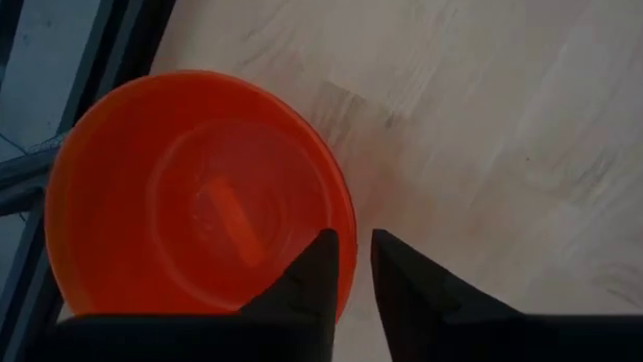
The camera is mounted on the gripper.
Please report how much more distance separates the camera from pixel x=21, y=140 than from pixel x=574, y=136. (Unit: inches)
~34.5 inches
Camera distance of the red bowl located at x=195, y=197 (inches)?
~6.3 inches
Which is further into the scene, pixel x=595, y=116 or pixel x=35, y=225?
pixel x=35, y=225
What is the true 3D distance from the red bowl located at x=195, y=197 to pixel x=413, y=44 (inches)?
~4.8 inches
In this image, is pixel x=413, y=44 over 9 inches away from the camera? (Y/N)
N
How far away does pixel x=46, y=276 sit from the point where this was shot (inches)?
~7.0 inches
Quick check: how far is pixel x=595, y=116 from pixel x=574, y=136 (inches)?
~0.4 inches
